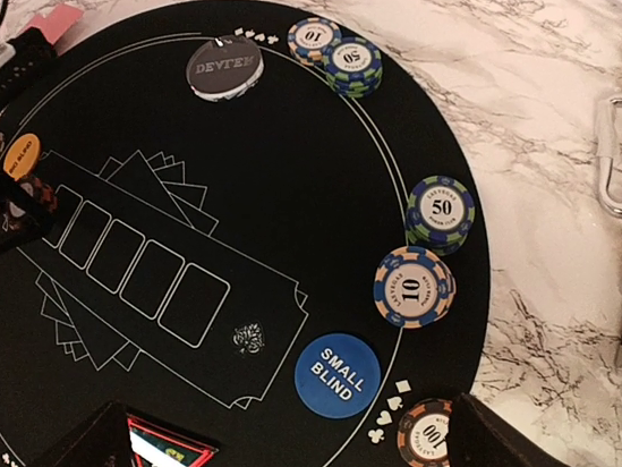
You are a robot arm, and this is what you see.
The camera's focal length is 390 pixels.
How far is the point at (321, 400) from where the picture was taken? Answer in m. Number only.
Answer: 0.208
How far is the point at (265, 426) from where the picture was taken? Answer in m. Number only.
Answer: 0.209
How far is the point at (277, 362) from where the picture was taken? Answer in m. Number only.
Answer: 0.219
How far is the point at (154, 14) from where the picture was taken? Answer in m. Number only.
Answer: 0.315
